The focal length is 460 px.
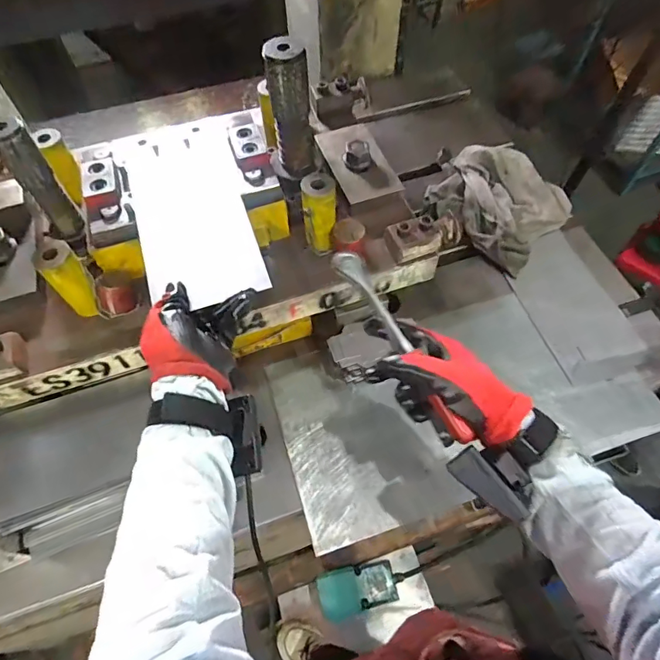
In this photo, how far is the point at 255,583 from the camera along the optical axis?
3.821 feet

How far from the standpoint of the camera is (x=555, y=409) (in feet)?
2.110

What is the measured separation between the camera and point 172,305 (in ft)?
1.403

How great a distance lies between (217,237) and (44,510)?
14.17 inches

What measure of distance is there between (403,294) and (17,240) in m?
0.538

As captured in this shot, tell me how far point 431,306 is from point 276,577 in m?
0.890

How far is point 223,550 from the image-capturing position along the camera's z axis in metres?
0.340

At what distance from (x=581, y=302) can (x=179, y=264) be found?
59.5cm

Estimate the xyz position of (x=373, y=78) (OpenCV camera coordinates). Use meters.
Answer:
(0.101, -0.582, 1.068)

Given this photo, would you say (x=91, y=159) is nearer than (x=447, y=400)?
No

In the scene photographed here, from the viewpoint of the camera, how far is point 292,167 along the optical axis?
0.615m

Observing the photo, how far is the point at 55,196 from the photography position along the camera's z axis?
0.547m

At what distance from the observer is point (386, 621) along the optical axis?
46.67 inches

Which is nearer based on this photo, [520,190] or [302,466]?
[302,466]

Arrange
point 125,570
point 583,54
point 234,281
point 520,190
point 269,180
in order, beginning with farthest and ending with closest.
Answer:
point 583,54 → point 520,190 → point 269,180 → point 234,281 → point 125,570

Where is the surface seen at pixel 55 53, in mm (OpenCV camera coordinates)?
(-1054, -1065, 1774)

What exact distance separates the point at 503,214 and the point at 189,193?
483 millimetres

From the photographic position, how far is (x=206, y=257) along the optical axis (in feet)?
1.643

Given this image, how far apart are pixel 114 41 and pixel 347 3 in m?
1.426

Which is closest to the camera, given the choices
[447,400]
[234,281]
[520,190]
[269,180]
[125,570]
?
[125,570]

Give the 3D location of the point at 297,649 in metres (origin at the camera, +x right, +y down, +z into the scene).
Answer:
(-0.081, 0.792, 1.142)

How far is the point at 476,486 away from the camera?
390 millimetres
